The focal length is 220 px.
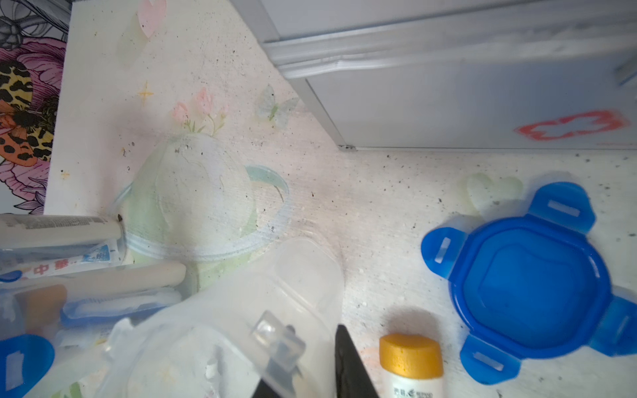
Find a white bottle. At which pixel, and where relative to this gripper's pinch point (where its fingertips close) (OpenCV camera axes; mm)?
(410, 365), offset (70, 55, 65)

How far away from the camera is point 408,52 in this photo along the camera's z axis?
7.3 cm

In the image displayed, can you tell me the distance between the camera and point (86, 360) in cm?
17.1

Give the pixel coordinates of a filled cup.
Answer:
(285, 292)

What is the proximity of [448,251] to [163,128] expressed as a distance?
0.333m

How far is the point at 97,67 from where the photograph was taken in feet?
1.079

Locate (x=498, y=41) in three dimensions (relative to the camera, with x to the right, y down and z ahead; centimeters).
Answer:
(5.5, -4.5, 6.6)

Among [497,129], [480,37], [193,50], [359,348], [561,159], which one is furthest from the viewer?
[193,50]

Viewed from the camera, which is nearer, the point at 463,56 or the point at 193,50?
the point at 463,56

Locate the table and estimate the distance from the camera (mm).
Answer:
(344,193), 201 mm

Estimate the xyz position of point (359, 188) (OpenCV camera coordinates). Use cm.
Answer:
(4.2, -1.6, 19.7)

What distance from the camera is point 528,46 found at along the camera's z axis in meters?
0.066

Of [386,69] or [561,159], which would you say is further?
[561,159]

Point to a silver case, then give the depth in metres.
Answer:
(482,103), 0.101 metres

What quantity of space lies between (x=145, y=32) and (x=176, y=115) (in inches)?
4.96

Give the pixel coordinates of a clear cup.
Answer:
[241, 310]

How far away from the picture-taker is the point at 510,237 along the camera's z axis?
0.497ft

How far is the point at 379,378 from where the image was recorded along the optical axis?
0.189 metres

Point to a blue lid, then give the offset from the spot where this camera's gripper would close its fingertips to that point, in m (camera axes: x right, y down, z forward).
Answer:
(527, 286), offset (0.144, -0.002, 0.055)

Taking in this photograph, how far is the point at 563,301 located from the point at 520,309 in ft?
0.077

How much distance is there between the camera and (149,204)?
286mm

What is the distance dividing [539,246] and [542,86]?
4.38 inches

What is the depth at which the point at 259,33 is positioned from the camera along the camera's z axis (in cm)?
7.0
